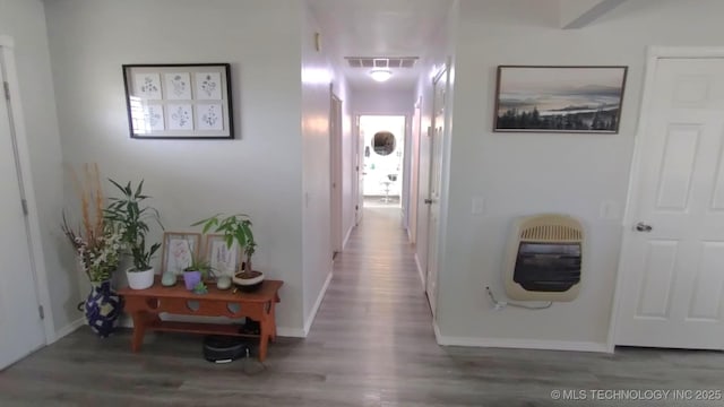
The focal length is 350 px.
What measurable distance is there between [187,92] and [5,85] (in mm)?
1066

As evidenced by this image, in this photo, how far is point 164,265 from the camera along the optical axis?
2666 millimetres

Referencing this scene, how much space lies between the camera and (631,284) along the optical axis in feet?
8.09

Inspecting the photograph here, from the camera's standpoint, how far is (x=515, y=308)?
251 centimetres

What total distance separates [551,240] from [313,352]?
5.78 feet

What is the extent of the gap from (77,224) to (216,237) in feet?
3.61

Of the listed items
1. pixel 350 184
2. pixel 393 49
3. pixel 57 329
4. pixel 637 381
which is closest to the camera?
pixel 637 381

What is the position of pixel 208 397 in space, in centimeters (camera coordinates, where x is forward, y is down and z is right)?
(202, 111, -87)

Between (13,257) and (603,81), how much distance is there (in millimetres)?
3985

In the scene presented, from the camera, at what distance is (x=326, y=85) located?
3389 millimetres

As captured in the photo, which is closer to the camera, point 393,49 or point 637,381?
point 637,381

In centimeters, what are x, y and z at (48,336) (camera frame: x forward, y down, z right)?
(255, 95, -225)

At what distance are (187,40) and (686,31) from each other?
320 cm

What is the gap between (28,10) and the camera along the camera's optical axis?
237 centimetres

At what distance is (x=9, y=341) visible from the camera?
2.31 m

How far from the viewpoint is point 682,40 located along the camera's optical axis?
86.5 inches

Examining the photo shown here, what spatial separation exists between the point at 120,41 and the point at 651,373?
13.7 feet

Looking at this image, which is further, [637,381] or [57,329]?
[57,329]

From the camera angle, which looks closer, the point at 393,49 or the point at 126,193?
the point at 126,193

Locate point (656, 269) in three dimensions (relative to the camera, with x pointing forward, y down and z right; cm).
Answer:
(244, 46, 203)

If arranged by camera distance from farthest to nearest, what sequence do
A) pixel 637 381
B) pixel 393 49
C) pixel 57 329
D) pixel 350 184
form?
pixel 350 184
pixel 393 49
pixel 57 329
pixel 637 381

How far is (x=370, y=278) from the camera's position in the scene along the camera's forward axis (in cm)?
390

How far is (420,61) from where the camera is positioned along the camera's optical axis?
408 cm
